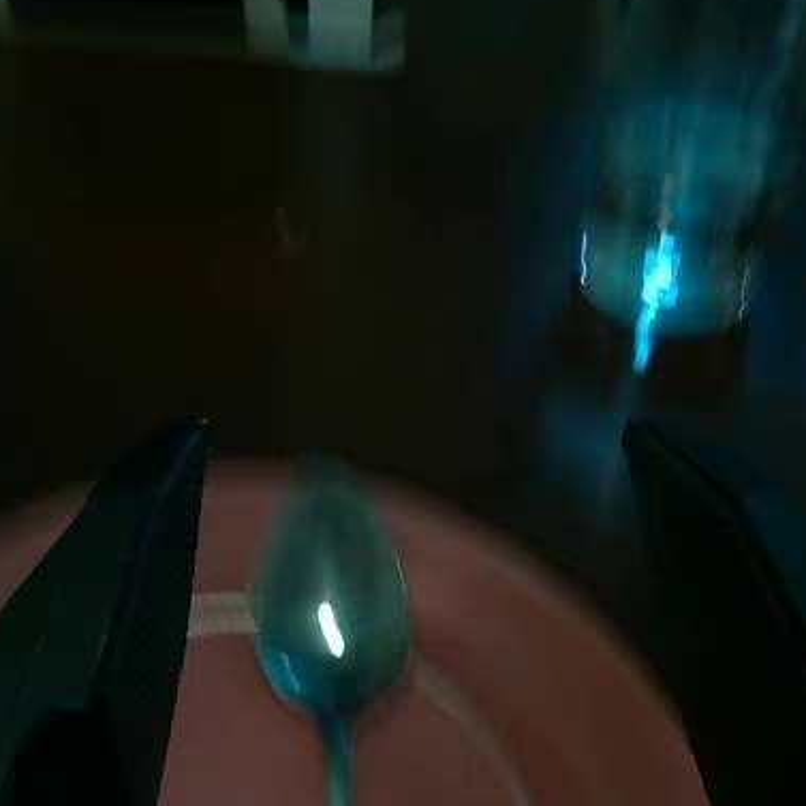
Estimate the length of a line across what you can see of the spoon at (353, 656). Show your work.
Real span ≈ 3.4 cm
Endpoints: (261, 664), (406, 652)
Span in the image = √((406 − 261)² + (664 − 652)²) = 145 px
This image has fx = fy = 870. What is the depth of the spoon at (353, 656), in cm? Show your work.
Depth = focal length × real span ÷ span in the image = 870 × 3.4 ÷ 145 = 20.4 cm
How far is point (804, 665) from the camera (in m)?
0.068
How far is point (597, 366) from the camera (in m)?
0.330
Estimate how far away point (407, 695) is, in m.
0.197
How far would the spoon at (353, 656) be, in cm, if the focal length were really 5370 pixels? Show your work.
Depth = focal length × real span ÷ span in the image = 5370 × 3.4 ÷ 145 = 125.9 cm
